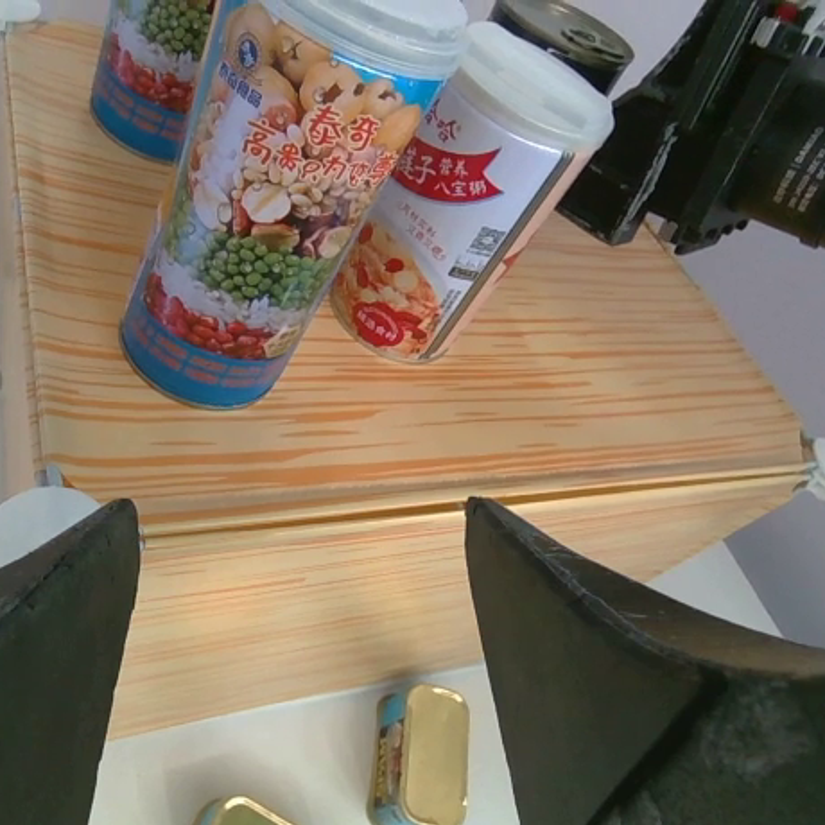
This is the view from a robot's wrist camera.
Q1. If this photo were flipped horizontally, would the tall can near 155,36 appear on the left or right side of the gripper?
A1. right

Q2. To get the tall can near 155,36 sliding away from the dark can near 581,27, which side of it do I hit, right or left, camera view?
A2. right

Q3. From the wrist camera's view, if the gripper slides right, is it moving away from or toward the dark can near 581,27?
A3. toward

